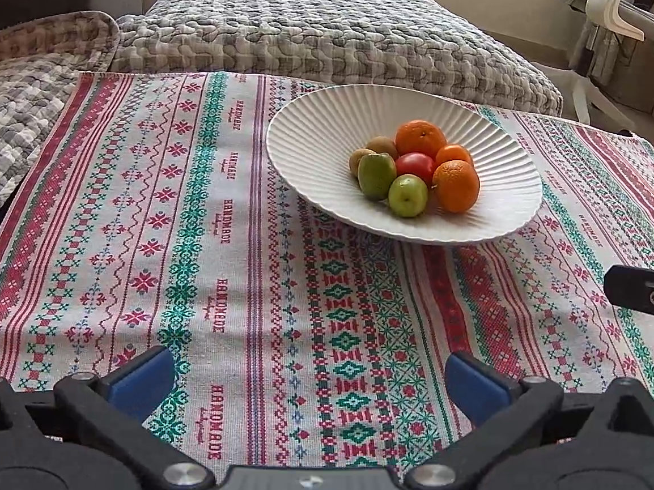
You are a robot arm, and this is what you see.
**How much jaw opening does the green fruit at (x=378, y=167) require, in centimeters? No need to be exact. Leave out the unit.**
3

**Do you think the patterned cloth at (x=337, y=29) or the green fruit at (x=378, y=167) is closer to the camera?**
green fruit

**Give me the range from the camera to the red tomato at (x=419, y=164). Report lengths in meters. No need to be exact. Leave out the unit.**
0.29

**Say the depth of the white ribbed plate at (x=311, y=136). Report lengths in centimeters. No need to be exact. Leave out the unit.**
33

